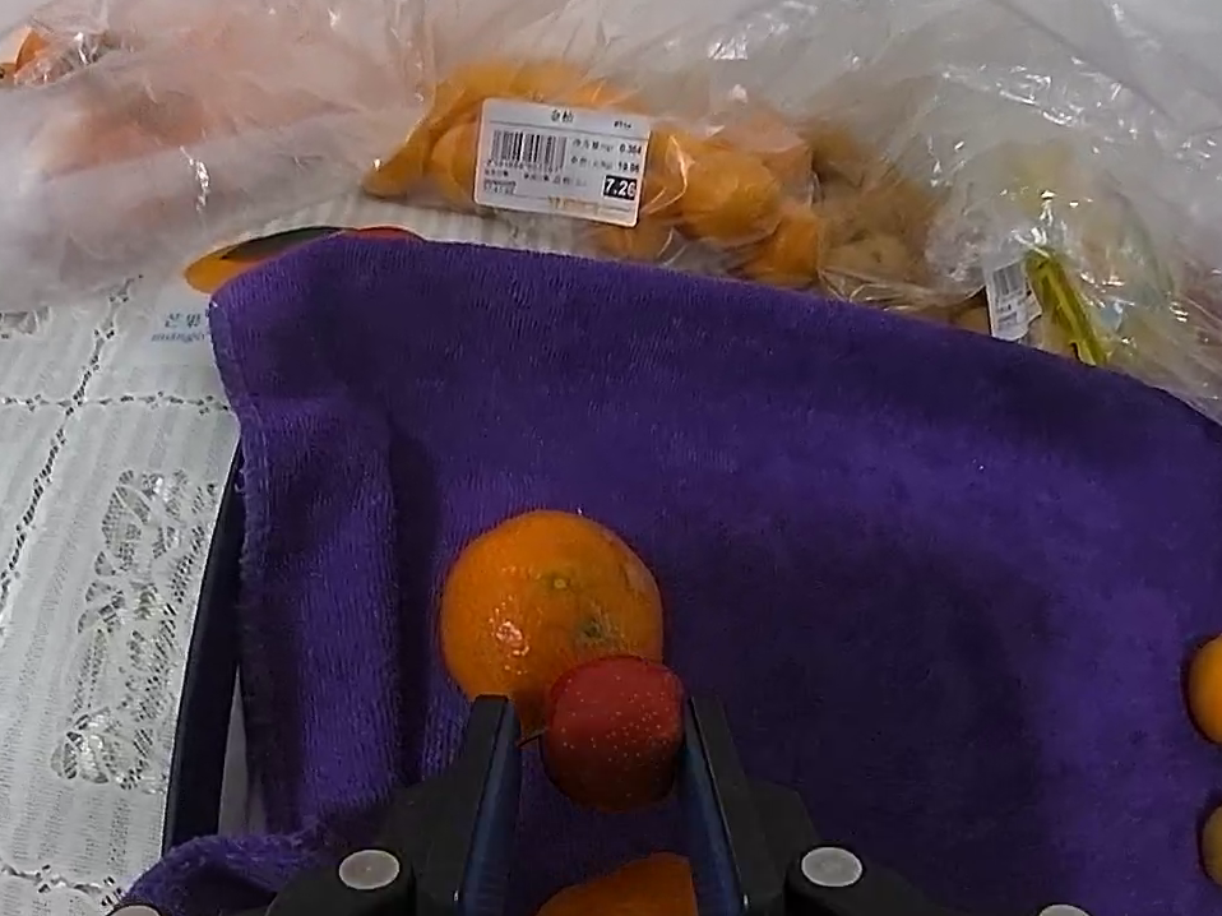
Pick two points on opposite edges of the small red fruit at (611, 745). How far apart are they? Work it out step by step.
Physical size ~ 2.4 cm
Edges: (606, 812), (620, 656)
Apparent size = sqrt((620 - 606)**2 + (812 - 656)**2) = 157 px
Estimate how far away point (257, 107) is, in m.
0.140
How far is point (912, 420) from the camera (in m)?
0.222
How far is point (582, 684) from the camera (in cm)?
11.4
